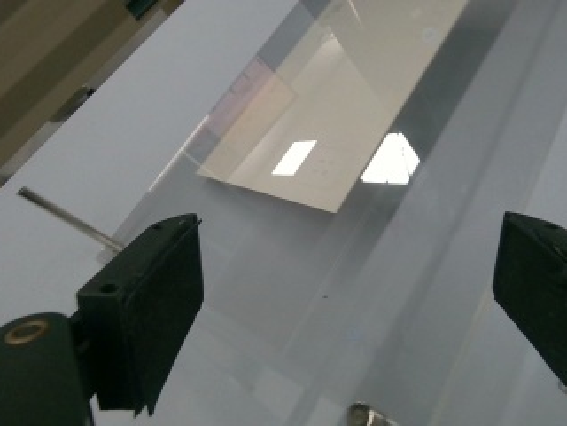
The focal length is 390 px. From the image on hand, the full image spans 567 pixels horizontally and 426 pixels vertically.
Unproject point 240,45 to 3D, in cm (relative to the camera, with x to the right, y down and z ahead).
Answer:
(-4.0, -15.6, 36.1)

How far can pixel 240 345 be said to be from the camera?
0.635 feet

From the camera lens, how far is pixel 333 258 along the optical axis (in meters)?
0.196

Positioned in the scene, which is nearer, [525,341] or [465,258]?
[525,341]

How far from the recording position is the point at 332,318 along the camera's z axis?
180 mm

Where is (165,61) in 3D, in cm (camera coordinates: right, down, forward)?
(-12.5, -16.2, 41.7)

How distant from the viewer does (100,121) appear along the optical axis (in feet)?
1.329

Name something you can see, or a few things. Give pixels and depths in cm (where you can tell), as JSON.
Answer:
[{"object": "metal stud", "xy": [364, 414]}, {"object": "plate", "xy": [335, 118], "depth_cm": 25.1}]

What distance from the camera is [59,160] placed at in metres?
0.396

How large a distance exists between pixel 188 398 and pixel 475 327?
13.8 centimetres

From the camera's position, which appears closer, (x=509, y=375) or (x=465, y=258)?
(x=509, y=375)

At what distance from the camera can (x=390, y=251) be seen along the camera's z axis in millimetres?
185

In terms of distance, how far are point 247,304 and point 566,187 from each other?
164mm

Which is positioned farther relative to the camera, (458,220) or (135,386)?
(458,220)

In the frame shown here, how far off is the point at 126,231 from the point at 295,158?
13.5cm

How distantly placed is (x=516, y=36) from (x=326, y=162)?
13.6cm

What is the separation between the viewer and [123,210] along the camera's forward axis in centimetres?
30.0

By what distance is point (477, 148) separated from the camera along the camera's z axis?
0.194m
